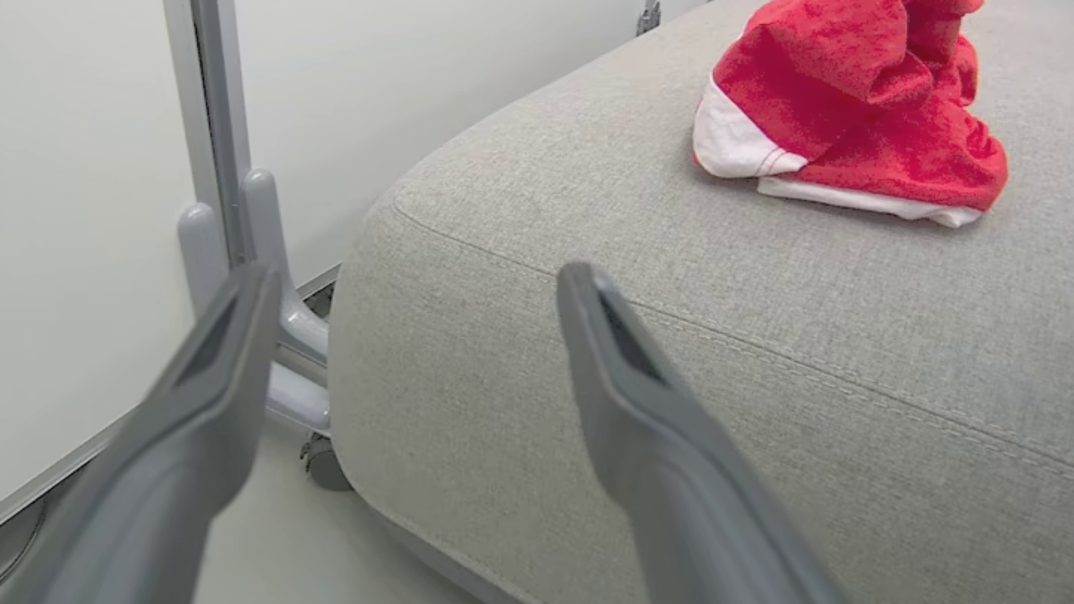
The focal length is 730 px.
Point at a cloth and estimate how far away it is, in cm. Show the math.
Pixel: (831, 115)
Opposite edges: (724, 55), (973, 98)
Span in the image = sqrt((973 - 724)^2 + (98 - 55)^2) = 253 px
True span: about 13.1 cm
Distance from the camera = focal length * true span / span in the image = 730 * 13.1 / 253 = 37.8 cm
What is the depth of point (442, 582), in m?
0.593
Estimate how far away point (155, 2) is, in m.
0.559
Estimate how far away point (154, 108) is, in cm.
58.4
